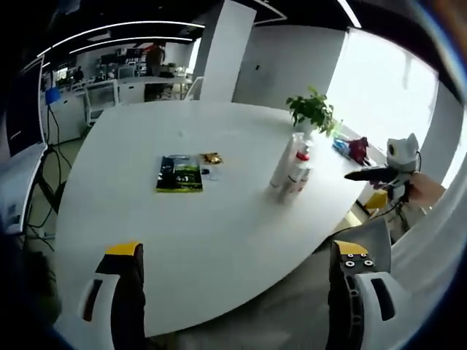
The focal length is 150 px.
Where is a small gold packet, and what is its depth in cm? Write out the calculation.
Location: (211, 157)
Edges: (202, 158), (222, 158)
Size in pixels = 222 - 202 = 20 px
Physical size ≈ 6.5 cm
Depth = focal length * physical size / size in pixels = 150 * 6.5 / 20 = 48.8 cm
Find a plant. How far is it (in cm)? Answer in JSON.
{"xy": [311, 111], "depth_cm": 90.2}
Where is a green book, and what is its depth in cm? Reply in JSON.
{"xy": [180, 173], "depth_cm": 40.0}
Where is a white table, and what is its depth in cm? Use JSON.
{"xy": [219, 233], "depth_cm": 29.6}
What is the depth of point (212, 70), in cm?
237.5
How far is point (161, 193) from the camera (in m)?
0.34
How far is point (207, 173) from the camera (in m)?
0.43
